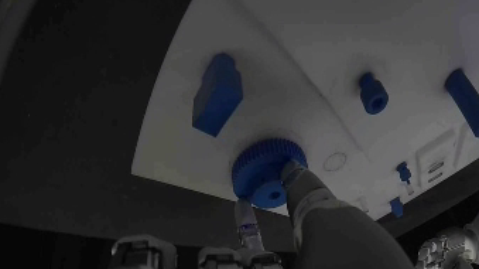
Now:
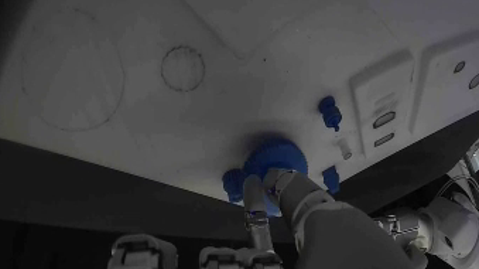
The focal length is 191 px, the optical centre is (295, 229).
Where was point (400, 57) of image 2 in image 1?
[447, 134]
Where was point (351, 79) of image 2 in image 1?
[417, 152]
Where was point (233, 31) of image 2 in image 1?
[370, 150]
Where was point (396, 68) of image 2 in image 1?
[444, 142]
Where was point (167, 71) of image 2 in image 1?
[326, 162]
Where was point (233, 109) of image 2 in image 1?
[352, 176]
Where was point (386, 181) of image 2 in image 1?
[435, 200]
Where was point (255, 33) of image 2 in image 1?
[379, 149]
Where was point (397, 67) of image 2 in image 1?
[445, 141]
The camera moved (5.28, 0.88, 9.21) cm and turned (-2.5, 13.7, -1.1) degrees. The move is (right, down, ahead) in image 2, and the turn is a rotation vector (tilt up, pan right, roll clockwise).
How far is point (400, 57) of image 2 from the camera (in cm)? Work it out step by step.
In image 1: (447, 134)
Lens distortion: too large to triangulate
Estimated depth: about 10.3 cm
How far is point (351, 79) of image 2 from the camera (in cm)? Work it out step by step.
In image 1: (417, 152)
Lens distortion: too large to triangulate
Estimated depth: about 11.8 cm
